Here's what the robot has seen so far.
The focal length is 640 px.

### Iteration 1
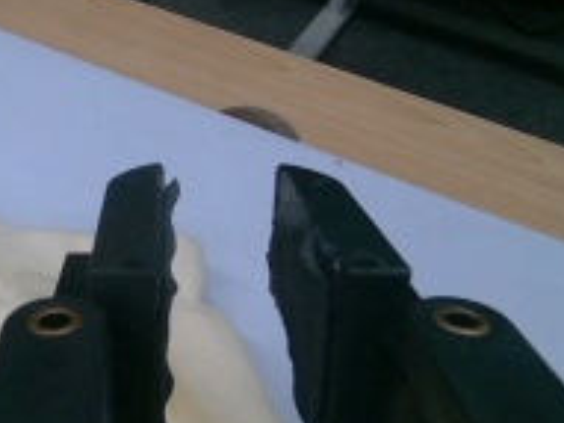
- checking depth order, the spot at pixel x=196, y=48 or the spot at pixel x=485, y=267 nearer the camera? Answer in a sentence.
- Between the spot at pixel x=196, y=48 and the spot at pixel x=485, y=267, the lens is nearest to the spot at pixel x=485, y=267.
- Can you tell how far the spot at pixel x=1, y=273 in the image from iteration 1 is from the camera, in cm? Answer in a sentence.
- The z-distance from the camera to the spot at pixel x=1, y=273 in the image from iteration 1 is 20.1 centimeters.

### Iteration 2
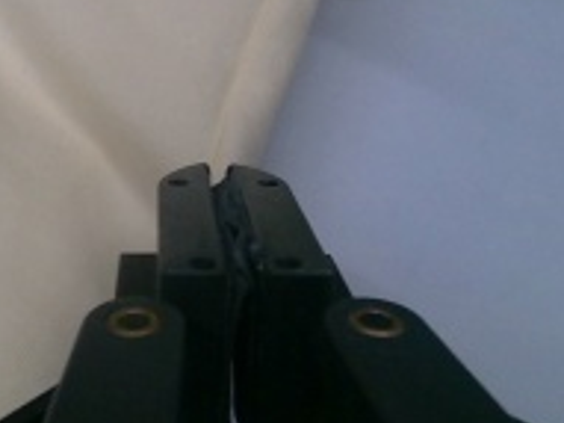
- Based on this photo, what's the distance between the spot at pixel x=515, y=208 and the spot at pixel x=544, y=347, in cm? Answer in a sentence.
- Taking depth into account, the spot at pixel x=515, y=208 and the spot at pixel x=544, y=347 are 3.2 centimeters apart.
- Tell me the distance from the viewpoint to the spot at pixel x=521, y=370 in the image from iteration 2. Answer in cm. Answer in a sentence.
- Along the camera's viewing axis, the spot at pixel x=521, y=370 in the image from iteration 2 is 13.7 centimeters out.
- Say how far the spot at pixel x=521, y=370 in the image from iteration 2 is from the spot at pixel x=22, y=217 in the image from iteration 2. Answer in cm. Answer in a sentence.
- From the spot at pixel x=521, y=370 in the image from iteration 2 to the spot at pixel x=22, y=217 in the image from iteration 2 it is 11.4 centimeters.
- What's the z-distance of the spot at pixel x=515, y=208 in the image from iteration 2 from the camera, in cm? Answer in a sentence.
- From where the picture was taken, the spot at pixel x=515, y=208 in the image from iteration 2 is about 15.7 centimeters away.
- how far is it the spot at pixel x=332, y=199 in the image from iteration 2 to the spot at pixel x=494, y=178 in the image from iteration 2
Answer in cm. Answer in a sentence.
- A string stretched from the spot at pixel x=332, y=199 in the image from iteration 2 to the spot at pixel x=494, y=178 in the image from iteration 2 would measure 4.0 centimeters.
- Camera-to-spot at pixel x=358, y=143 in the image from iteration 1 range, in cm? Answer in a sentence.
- In camera coordinates, the spot at pixel x=358, y=143 in the image from iteration 1 has a depth of 34.5 centimeters.
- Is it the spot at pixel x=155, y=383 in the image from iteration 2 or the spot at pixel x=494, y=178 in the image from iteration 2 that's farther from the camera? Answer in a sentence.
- Between the spot at pixel x=155, y=383 in the image from iteration 2 and the spot at pixel x=494, y=178 in the image from iteration 2, the greater distance from the camera belongs to the spot at pixel x=494, y=178 in the image from iteration 2.
